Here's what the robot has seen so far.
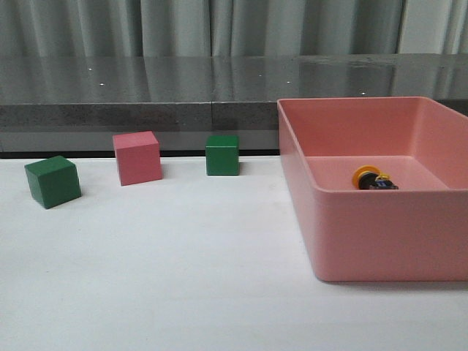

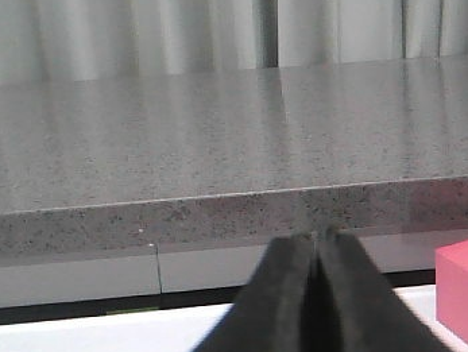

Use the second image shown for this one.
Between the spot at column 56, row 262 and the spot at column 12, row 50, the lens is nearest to the spot at column 56, row 262.
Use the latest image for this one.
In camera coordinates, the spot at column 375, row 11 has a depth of forty-three inches.
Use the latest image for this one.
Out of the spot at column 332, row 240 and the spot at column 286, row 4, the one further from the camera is the spot at column 286, row 4.
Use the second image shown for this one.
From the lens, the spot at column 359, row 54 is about forty-four inches away.
